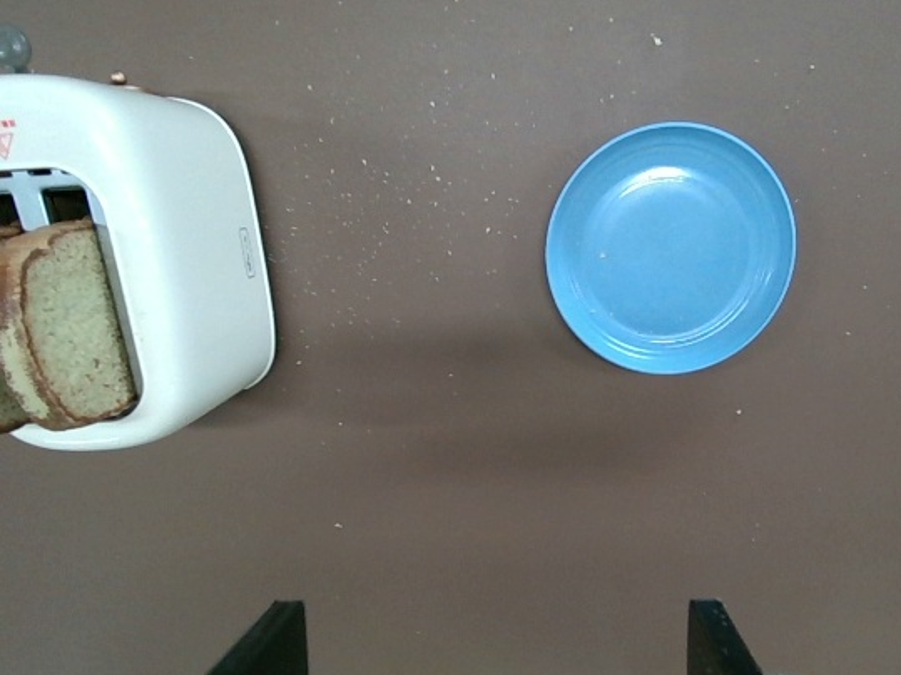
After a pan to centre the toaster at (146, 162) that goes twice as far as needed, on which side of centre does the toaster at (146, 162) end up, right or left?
right
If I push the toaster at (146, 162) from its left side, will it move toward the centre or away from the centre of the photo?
toward the centre
